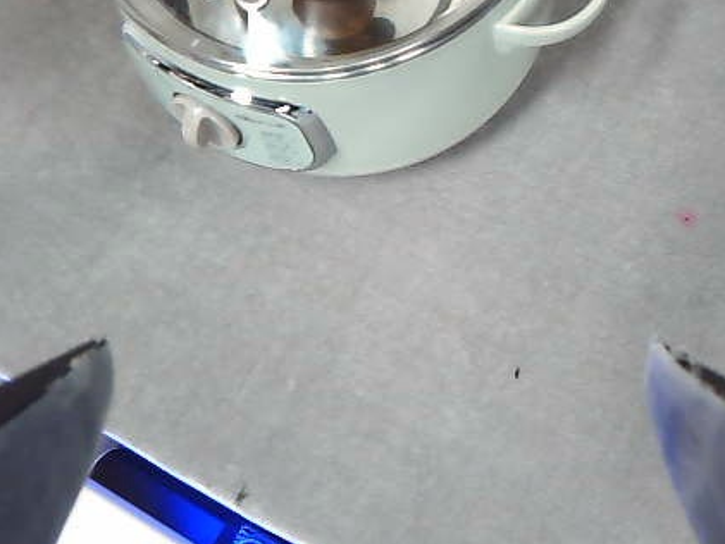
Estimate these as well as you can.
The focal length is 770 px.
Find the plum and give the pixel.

I can't see the plum here.

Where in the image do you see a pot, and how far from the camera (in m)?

<400, 111>, 0.384 meters

